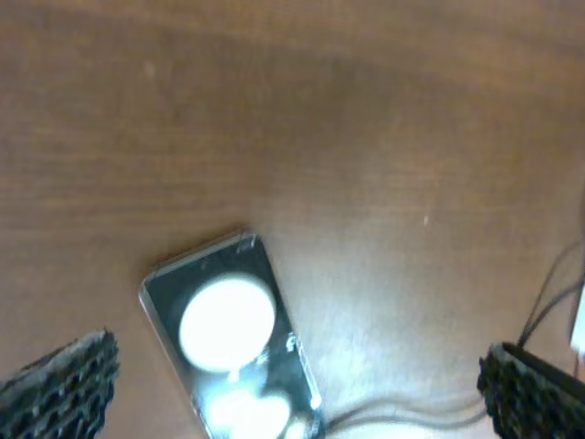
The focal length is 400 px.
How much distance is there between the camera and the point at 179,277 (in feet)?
0.693

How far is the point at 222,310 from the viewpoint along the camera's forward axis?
223 mm

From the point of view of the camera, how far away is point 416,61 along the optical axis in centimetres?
25.7

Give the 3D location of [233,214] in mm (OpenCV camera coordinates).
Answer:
(-33, -3, 223)

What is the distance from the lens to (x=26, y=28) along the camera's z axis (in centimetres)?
16.9

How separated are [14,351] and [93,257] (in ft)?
0.183

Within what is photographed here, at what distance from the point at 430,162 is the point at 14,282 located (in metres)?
0.254

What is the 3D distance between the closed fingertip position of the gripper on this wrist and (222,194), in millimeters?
138

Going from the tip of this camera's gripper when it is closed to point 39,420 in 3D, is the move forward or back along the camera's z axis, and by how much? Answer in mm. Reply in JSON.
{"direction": "back", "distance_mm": 25}

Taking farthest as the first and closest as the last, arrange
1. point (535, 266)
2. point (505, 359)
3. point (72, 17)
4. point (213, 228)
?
point (535, 266)
point (213, 228)
point (72, 17)
point (505, 359)

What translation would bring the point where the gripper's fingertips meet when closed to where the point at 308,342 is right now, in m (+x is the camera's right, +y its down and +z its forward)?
(0.008, 0.047, 0.167)

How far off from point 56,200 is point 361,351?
0.213 metres

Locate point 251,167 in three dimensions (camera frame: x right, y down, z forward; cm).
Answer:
(-2.3, -2.9, 22.3)

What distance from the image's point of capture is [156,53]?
7.55 inches

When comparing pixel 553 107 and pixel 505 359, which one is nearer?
pixel 505 359

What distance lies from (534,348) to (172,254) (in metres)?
0.367

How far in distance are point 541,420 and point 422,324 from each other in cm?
24.1

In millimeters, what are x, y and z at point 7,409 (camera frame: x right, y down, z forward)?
(-45, 30, 64)

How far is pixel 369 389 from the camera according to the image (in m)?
0.294

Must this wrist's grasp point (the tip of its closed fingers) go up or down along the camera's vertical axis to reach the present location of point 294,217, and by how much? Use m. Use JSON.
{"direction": "up", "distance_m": 0.035}

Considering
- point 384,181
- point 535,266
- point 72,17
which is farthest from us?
point 535,266

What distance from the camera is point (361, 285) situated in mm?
272

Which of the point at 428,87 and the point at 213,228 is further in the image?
the point at 428,87

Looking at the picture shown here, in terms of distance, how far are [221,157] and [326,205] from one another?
0.237ft

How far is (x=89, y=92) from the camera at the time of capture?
18.3cm

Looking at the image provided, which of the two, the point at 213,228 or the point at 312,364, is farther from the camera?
the point at 312,364

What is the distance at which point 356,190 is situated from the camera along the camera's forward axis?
10.07 inches
